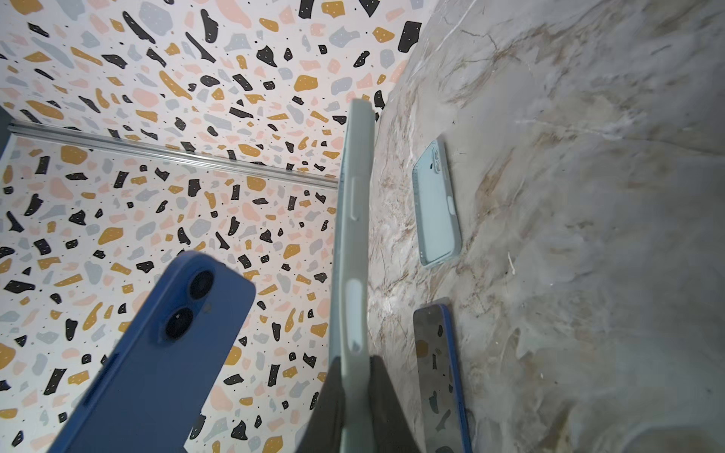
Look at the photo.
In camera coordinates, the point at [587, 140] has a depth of 16.6 cm.
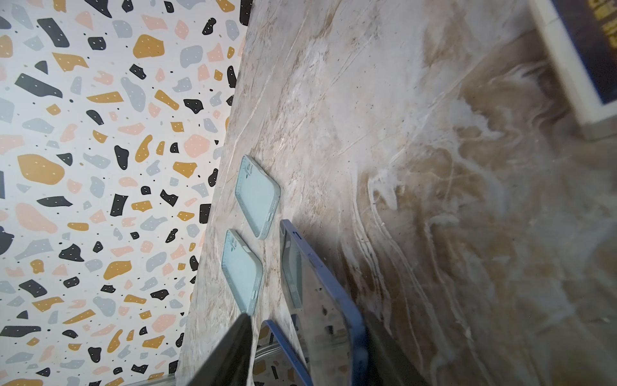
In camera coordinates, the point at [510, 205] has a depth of 9.3 cm.
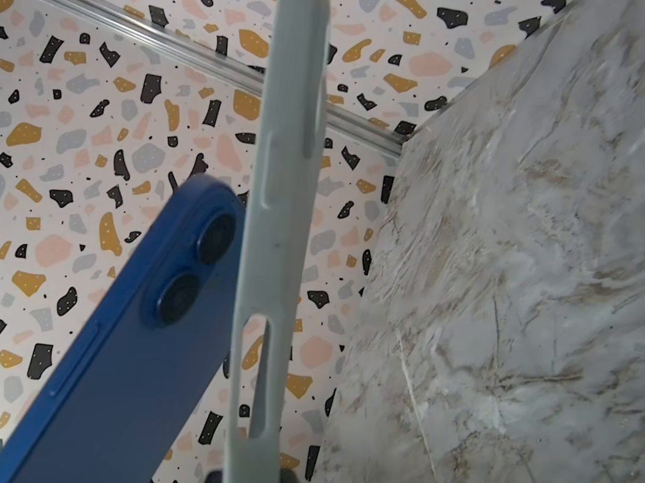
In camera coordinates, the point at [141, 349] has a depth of 10.5 cm.
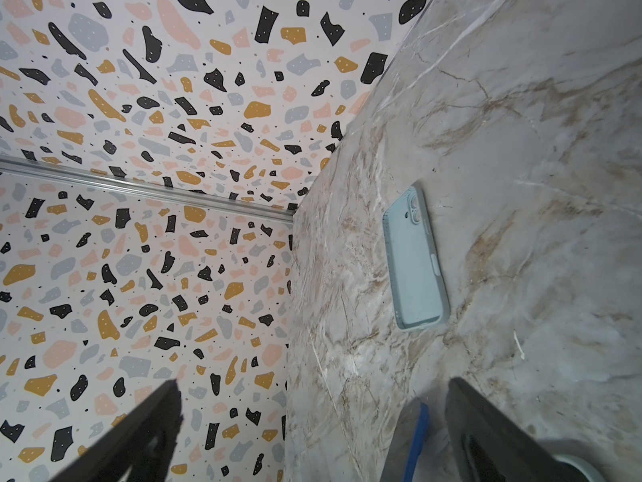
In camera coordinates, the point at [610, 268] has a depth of 16.1 cm.
